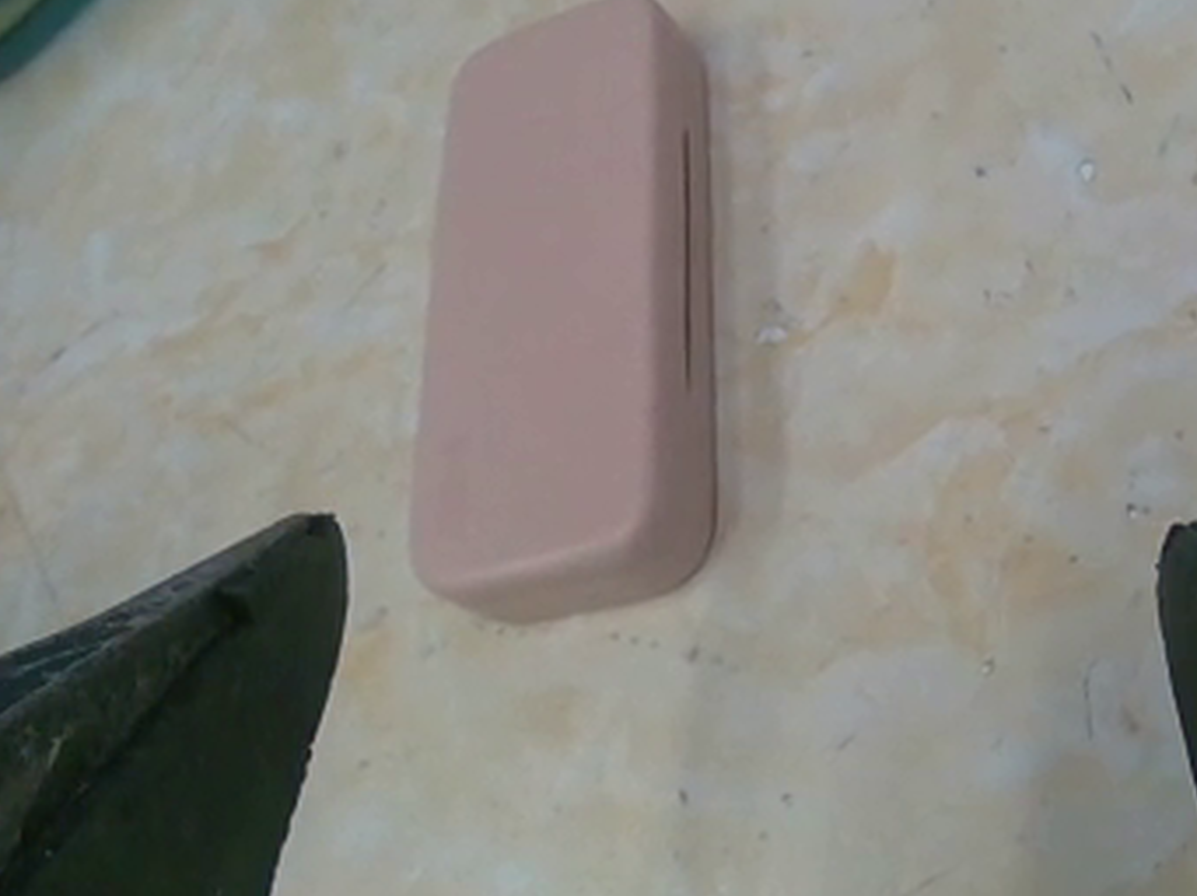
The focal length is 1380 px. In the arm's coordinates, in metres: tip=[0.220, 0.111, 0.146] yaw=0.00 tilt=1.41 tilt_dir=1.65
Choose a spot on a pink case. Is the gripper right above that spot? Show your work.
Pink case: at (565, 446)
Spot straight below the gripper: (1095, 797)
Offset right in the picture ≈ -0.103 m
Offset up in the picture ≈ 0.081 m
Picture right, in the arm's axes = (cos(yaw), sin(yaw)) = (cos(0.00), sin(0.00)) = (1.000, 0.000)
Picture up, in the arm's axes = (-sin(yaw), cos(yaw)) = (0.000, 1.000)
Move = offset right × picture right + offset up × picture up = -0.103 × (1.000, 0.000) + 0.081 × (0.000, 1.000) = (-0.103, 0.081) m
Goal = tip + move = (0.220, 0.111) + (-0.103, 0.081) = (0.117, 0.192) m
Distance to move = √((-0.103)² + 0.081²) = 0.131 m
Lined up (within 0.02 m)? 0.131 ≥ 0.02, so no
